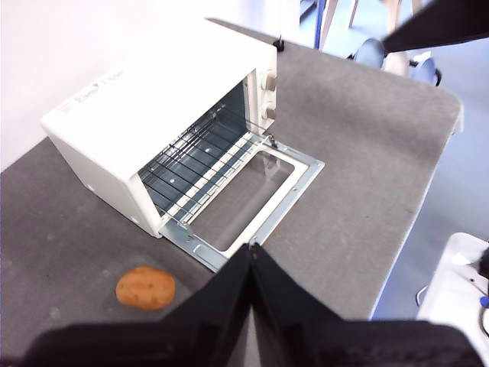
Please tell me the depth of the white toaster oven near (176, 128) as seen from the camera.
Around 510 millimeters
